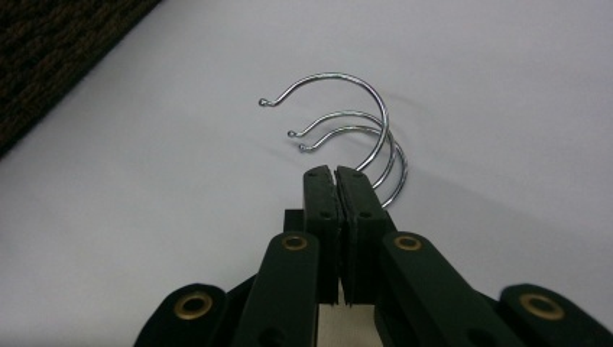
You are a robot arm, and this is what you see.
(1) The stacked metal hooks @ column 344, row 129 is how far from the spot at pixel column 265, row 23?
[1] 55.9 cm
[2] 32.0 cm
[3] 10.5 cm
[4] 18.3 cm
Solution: [3] 10.5 cm
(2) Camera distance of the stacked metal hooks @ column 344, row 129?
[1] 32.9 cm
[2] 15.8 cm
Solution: [2] 15.8 cm
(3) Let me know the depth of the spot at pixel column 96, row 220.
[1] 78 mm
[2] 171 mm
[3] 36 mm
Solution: [2] 171 mm
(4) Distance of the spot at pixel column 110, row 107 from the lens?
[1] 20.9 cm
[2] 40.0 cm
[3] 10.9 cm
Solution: [1] 20.9 cm
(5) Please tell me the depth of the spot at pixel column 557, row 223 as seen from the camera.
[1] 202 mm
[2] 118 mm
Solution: [2] 118 mm
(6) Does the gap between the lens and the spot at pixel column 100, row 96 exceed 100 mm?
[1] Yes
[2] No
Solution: [1] Yes
